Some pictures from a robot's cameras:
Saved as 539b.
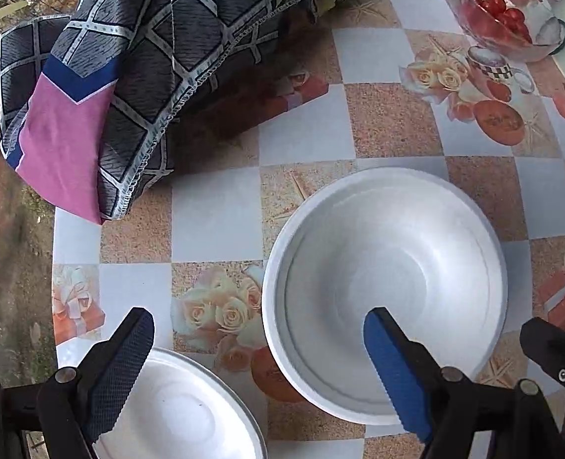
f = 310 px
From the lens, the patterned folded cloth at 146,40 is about 12.5 cm away.
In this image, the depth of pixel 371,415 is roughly 12.8 cm.
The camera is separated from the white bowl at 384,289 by 18.2 cm.
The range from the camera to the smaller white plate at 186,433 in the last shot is 18.1 cm.
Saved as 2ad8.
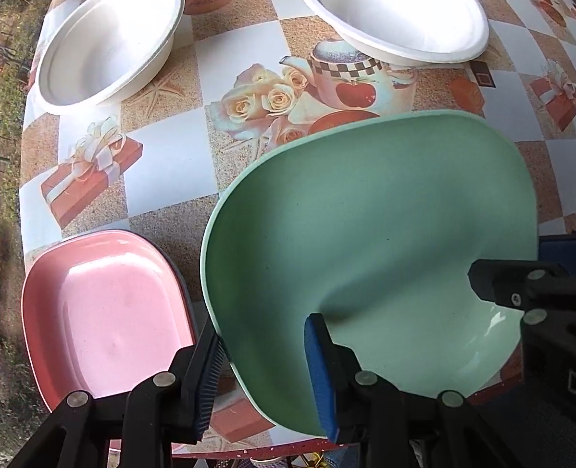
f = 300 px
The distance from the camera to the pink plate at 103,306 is 17.2 cm.
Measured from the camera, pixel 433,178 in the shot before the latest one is 14.4 cm away.
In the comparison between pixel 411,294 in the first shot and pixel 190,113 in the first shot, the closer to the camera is pixel 411,294 in the first shot.
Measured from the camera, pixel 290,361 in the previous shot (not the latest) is 13.8 cm away.
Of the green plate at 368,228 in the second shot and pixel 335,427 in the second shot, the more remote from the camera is the green plate at 368,228 in the second shot.
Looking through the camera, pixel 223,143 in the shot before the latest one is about 21.4 cm away.
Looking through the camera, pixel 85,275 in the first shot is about 21.0 cm away.
